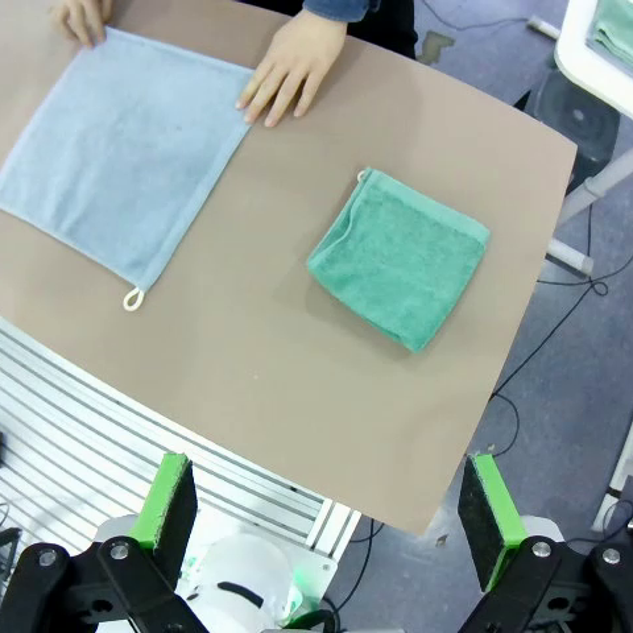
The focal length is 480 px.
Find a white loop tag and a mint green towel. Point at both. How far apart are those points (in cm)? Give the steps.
White loop tag: pixel (135, 297), depth ≈ 57.4 cm
Mint green towel: pixel (398, 257), depth ≈ 56.0 cm
Gap in the image plane ≈ 33.3 cm
Depth gap = 57.4 - 56.0 = 1.4 cm
Distance = sqrt(gap in the image plane^2 + depth gap^2) = sqrt(33.3^2 + 1.4^2) = 33.3 cm
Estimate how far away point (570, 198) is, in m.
1.116
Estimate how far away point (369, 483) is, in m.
0.556
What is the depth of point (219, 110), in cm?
60.7
